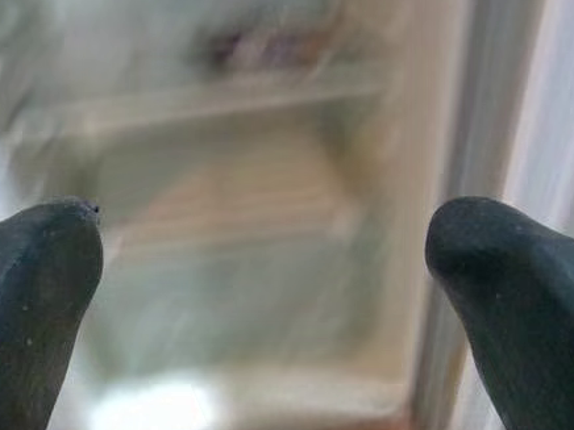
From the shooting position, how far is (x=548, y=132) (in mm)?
383

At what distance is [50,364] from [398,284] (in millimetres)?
582

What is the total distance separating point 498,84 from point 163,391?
544 mm

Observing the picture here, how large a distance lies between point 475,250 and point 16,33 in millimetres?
550

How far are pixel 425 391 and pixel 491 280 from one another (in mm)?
601

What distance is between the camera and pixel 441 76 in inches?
18.34

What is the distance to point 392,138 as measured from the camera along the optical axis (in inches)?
22.46

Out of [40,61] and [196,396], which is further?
[196,396]

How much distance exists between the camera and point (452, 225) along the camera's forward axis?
0.326 ft

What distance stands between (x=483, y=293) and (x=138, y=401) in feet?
2.232

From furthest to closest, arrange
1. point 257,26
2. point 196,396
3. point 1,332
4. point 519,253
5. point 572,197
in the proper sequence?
point 196,396
point 257,26
point 572,197
point 519,253
point 1,332

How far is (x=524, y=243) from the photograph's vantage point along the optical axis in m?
0.082

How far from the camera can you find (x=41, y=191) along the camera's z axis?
532mm

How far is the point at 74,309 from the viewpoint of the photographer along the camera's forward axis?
0.089 m

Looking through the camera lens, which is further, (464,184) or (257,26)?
(257,26)

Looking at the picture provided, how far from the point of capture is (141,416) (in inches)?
26.61

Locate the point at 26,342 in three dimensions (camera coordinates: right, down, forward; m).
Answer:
(-0.034, 0.017, 0.068)

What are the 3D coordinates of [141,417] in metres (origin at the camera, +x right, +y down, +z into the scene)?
(-0.186, 0.259, 0.674)

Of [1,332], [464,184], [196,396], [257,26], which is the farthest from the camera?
[196,396]

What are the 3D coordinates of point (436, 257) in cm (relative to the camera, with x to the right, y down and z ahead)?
(2.8, 0.8, 10.4)

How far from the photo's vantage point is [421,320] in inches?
23.62

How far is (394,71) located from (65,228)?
496 millimetres
